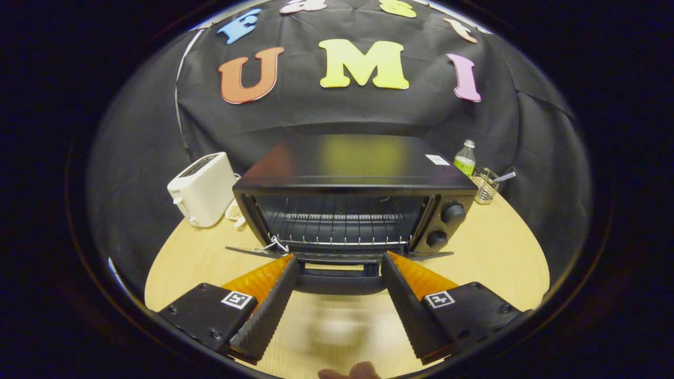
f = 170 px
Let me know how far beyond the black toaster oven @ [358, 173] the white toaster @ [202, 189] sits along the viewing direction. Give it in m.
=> 0.12
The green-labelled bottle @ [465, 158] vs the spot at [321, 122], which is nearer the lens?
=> green-labelled bottle @ [465, 158]
